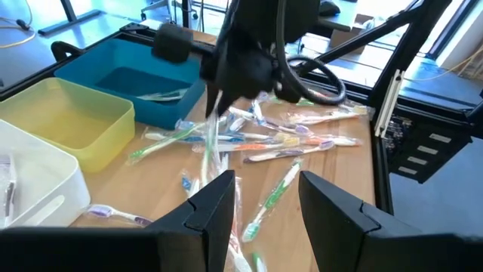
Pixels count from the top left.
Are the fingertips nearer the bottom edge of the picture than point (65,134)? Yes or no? yes
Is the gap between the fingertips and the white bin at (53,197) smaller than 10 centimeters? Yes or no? no
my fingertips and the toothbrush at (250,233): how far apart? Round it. around 26 centimeters
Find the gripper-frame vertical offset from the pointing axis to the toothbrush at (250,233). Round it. down: 19 centimeters
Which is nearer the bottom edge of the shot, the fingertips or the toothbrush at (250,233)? the toothbrush at (250,233)
